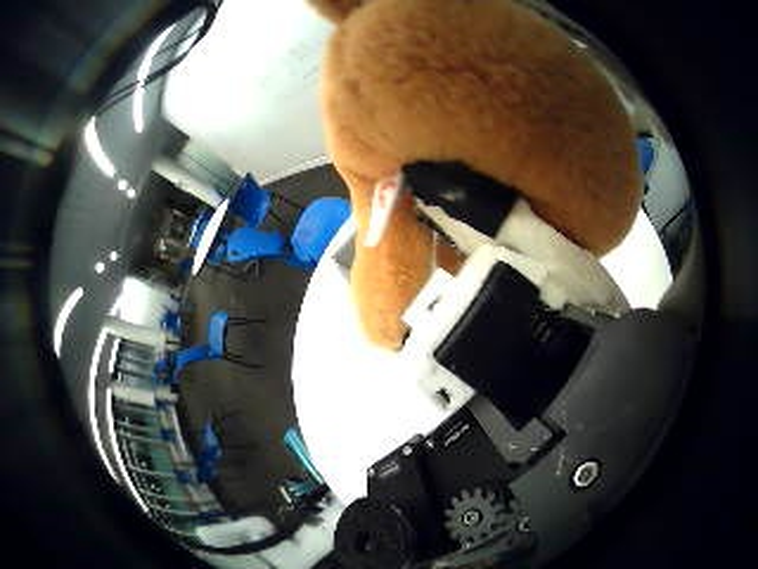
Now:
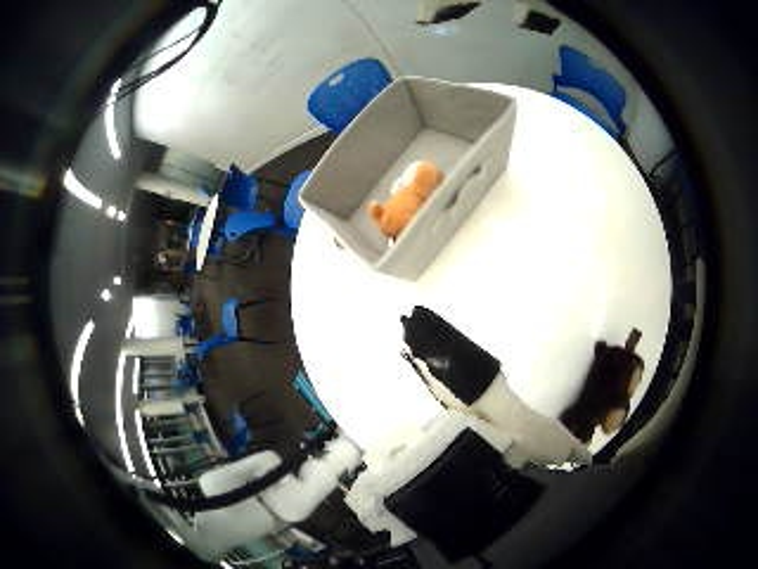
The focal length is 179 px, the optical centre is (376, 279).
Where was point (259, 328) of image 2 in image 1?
[246, 347]
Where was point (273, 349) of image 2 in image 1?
[258, 372]
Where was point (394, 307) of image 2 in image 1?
[425, 399]
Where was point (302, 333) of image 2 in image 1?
[303, 397]
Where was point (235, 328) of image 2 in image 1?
[222, 344]
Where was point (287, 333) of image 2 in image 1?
[275, 359]
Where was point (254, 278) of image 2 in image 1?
[250, 293]
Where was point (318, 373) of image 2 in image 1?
[319, 443]
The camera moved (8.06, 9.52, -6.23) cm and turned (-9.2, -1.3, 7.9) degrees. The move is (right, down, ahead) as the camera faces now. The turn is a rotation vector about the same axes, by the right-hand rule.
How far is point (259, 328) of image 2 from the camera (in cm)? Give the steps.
Match in image 1: (246, 347)
Lens distortion: too large to triangulate
Estimated depth ≈ 202.2 cm
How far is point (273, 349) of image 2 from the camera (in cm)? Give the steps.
Match in image 1: (258, 372)
Lens distortion: too large to triangulate
Estimated depth ≈ 183.7 cm
